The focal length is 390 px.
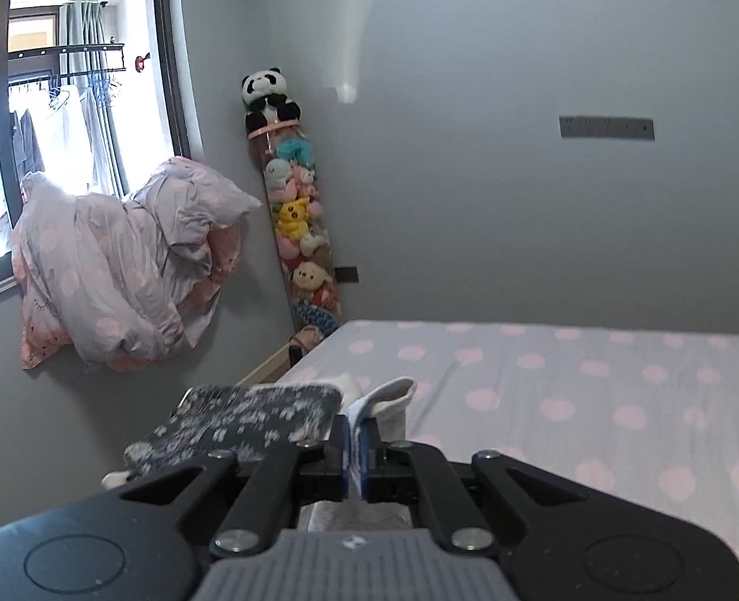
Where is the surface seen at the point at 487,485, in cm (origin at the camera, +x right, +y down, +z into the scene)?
(2.5, 3.9, 7.5)

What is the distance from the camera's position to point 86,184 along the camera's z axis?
62.34 inches

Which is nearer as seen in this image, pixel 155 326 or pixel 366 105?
pixel 155 326

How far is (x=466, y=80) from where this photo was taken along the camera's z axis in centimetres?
151.8

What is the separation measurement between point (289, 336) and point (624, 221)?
176.0cm

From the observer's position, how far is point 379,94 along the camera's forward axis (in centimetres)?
170.7

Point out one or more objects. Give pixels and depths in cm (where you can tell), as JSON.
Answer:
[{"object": "grey sock", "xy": [387, 403]}, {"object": "dotted bed sheet", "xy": [577, 408], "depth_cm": 64.2}]

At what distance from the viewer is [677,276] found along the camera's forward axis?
4.312 ft

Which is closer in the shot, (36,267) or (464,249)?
(36,267)

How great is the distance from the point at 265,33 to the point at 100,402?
2030mm

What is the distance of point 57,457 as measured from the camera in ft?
3.139

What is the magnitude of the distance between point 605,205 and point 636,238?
189mm

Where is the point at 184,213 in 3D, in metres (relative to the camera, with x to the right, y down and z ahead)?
(-0.673, -0.325, 1.321)

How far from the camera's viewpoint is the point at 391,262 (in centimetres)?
196.8

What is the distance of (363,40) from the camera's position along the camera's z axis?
163.1cm

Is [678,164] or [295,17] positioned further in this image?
[295,17]

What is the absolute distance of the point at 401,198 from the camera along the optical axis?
1833 millimetres

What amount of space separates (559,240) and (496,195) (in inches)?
13.00
